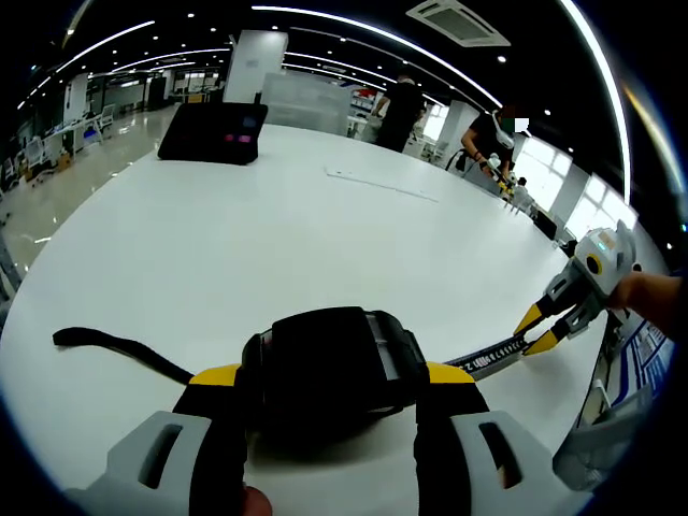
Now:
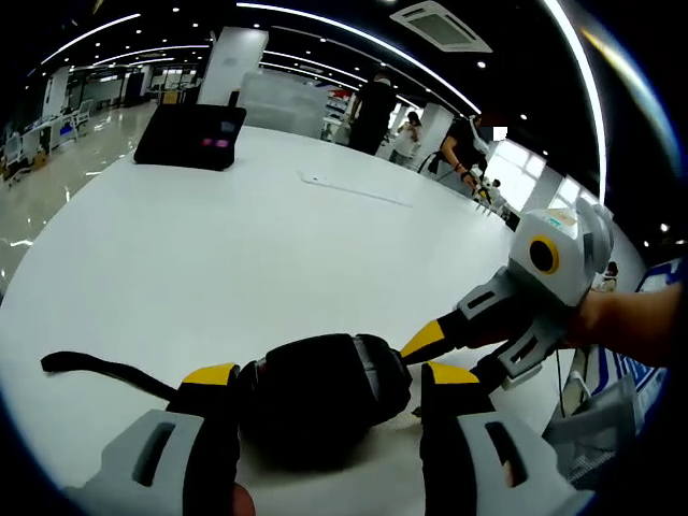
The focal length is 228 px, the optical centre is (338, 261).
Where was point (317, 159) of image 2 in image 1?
[342, 155]
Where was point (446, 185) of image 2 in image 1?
[474, 182]
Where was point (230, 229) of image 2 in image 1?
[251, 219]
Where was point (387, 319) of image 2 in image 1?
[409, 311]
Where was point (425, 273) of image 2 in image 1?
[450, 266]
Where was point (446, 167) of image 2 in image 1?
[471, 162]
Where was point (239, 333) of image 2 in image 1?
[251, 318]
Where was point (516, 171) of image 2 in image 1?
[543, 169]
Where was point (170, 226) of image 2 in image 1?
[191, 216]
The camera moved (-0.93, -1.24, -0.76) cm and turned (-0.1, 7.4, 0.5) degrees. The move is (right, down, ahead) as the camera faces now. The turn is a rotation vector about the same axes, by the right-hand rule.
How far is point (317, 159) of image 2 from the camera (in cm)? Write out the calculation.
In image 1: (342, 155)
Lens distortion: too large to triangulate
Depth: about 64.6 cm
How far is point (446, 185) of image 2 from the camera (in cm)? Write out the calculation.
In image 1: (474, 182)
Lens distortion: too large to triangulate
Depth: about 136.9 cm
